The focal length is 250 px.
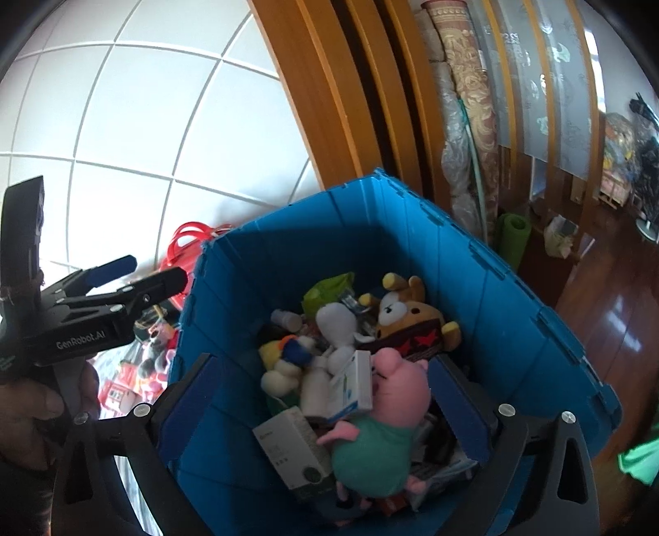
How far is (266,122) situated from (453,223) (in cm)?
68.5

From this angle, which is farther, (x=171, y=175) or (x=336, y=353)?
(x=171, y=175)

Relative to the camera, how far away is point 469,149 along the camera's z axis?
78.7cm

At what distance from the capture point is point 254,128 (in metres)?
0.684

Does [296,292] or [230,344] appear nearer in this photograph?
[230,344]

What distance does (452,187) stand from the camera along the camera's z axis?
0.887 meters

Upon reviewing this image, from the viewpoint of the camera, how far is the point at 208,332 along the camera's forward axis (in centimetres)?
35.5

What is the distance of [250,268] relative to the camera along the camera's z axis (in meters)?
0.562

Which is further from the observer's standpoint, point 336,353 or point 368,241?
point 368,241

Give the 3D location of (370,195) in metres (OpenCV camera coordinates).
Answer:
(0.099, -0.185, 0.515)

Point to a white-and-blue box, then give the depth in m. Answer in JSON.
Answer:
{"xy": [354, 386], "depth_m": 0.269}

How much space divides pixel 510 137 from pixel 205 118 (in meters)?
1.262

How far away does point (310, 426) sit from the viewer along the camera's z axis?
1.111 feet

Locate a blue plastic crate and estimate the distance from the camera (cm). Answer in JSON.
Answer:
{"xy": [486, 285], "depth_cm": 24.3}

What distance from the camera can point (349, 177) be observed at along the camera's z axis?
0.778 meters

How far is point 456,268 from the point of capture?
302mm

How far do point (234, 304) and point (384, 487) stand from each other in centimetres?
40.9

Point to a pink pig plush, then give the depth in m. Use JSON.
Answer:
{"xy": [396, 396], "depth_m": 0.248}

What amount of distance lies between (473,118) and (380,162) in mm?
484

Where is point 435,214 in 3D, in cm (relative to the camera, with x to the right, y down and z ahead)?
(15.2, -9.4, 31.9)
